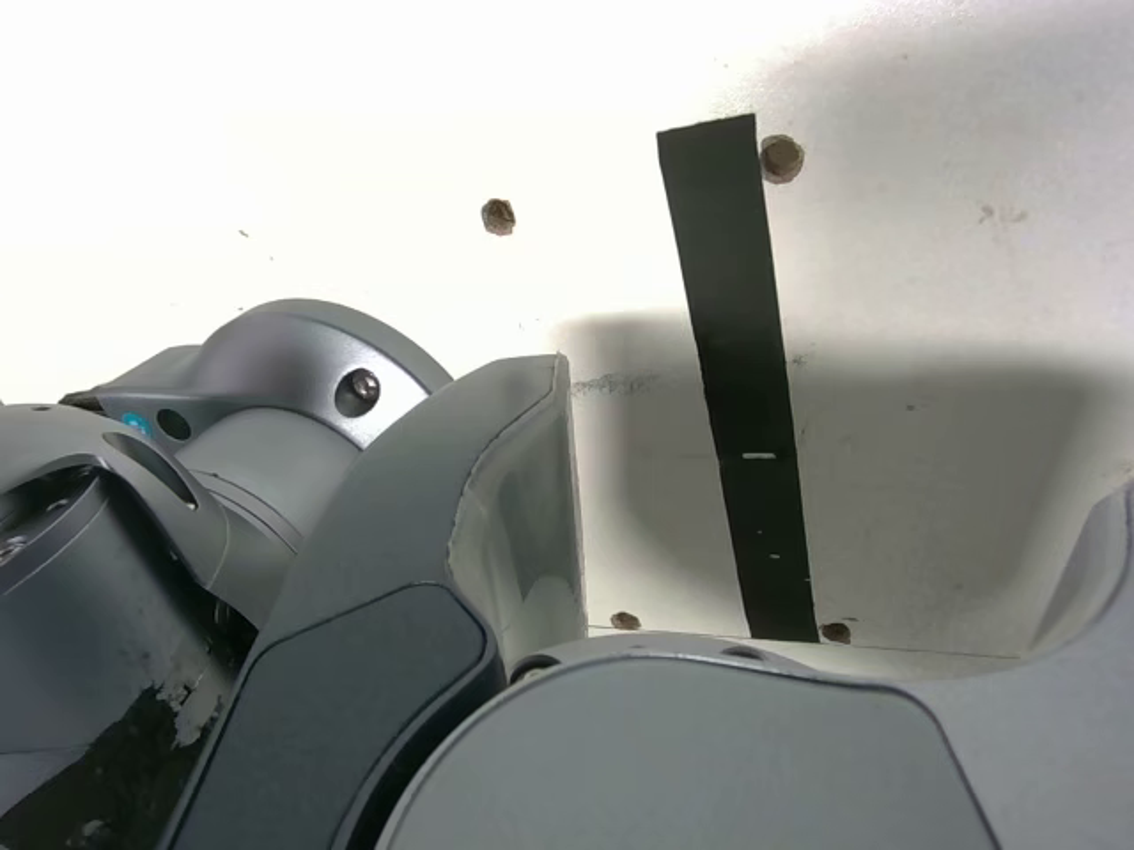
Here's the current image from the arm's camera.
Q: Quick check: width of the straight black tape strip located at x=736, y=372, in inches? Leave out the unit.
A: 0.8
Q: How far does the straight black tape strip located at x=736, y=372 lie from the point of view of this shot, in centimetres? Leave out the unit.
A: 16.6
